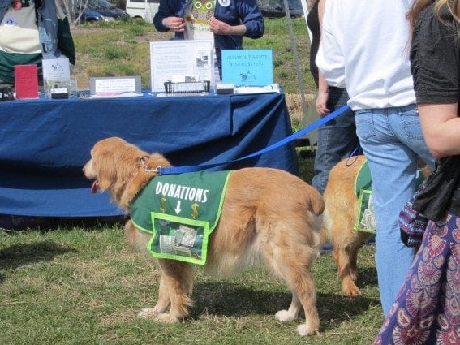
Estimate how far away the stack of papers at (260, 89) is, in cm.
539.1
